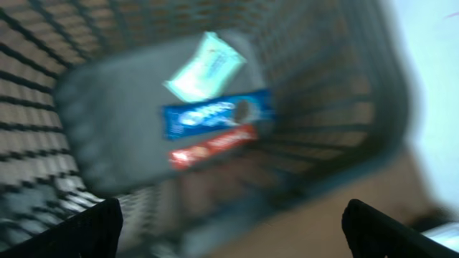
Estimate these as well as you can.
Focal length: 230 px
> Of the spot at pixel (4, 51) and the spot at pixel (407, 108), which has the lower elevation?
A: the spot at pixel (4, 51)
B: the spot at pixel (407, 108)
A: the spot at pixel (4, 51)
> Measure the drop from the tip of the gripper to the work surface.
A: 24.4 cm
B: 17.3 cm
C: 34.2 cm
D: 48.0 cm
C: 34.2 cm
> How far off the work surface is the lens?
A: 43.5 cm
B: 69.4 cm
A: 43.5 cm
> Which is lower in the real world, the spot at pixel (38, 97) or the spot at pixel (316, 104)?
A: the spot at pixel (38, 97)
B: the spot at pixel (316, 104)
A: the spot at pixel (38, 97)
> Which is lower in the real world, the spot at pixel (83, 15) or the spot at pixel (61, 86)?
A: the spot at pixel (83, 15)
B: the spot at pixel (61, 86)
B: the spot at pixel (61, 86)
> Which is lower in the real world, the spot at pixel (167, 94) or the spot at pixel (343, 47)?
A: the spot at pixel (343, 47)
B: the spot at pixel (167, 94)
B: the spot at pixel (167, 94)
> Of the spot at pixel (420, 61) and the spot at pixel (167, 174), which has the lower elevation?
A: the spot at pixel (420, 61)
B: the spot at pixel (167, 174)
B: the spot at pixel (167, 174)
